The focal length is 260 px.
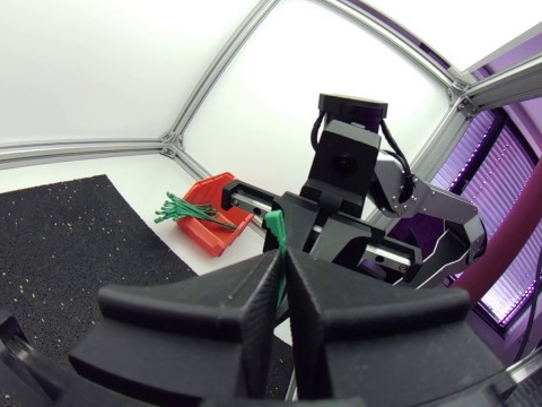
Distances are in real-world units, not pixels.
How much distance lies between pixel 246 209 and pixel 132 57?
21.92 inches

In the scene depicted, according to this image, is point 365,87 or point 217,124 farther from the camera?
point 217,124

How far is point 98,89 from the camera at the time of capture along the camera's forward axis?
46.9 centimetres

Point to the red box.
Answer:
(215, 209)

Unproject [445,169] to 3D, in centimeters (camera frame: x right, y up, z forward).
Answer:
(177.1, 32.1, 215.5)

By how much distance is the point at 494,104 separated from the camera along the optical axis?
0.451 meters

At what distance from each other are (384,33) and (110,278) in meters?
0.916

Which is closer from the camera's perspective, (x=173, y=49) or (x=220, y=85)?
(x=173, y=49)

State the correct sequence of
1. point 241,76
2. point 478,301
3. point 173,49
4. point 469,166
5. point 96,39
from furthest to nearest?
point 469,166, point 478,301, point 241,76, point 173,49, point 96,39

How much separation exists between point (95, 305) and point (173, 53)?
0.642 metres

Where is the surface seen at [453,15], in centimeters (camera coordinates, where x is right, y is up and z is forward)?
(41.0, 41.7, 34.6)

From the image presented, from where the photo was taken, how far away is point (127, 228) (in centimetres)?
45.6

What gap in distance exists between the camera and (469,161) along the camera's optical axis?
203.4 cm

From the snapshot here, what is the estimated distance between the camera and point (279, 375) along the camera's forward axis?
390 millimetres

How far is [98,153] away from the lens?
0.566 m

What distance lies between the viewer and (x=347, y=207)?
0.181 metres

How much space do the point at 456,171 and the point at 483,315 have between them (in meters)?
1.957

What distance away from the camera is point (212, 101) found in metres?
0.822
